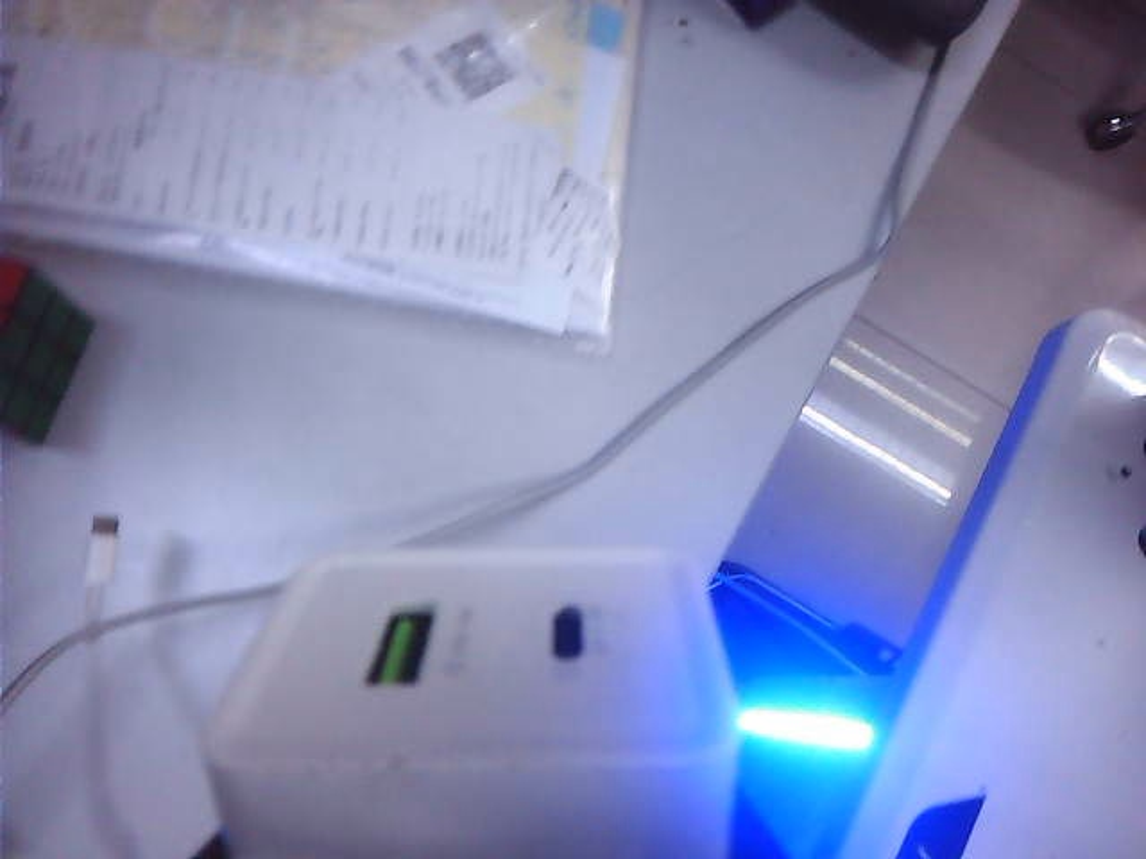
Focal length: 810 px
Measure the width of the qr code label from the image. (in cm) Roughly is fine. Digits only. 3
